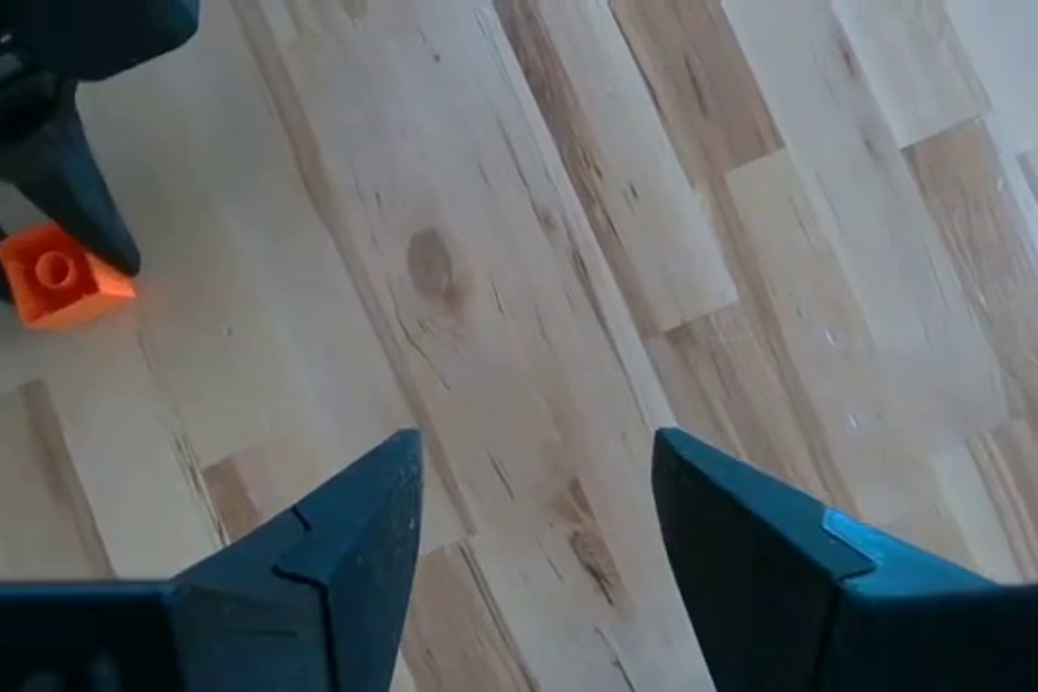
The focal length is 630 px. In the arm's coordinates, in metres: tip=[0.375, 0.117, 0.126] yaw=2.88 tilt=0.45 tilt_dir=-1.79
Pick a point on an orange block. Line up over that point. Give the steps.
Orange block: pixel (62, 279)
Where the gripper would land: (520, 426)
Offset right in the picture ≈ -0.159 m
Offset up in the picture ≈ 0.051 m
Picture right, in the arm's axes = (cos(yaw), sin(yaw)) = (cos(2.88), sin(2.88)) = (-0.966, 0.259)
Picture up, in the arm's axes = (-sin(yaw), cos(yaw)) = (-0.259, -0.966)
Move = offset right × picture right + offset up × picture up = -0.159 × (-0.966, 0.259) + 0.051 × (-0.259, -0.966) = (0.140, -0.090) m
Target = tip + move = (0.375, 0.117) + (0.140, -0.090) = (0.515, 0.027) m
Distance to move = √(0.140² + (-0.090)²) = 0.166 m
Lined up to begin with (within 0.02 m)? 0.166 ≥ 0.02, so no
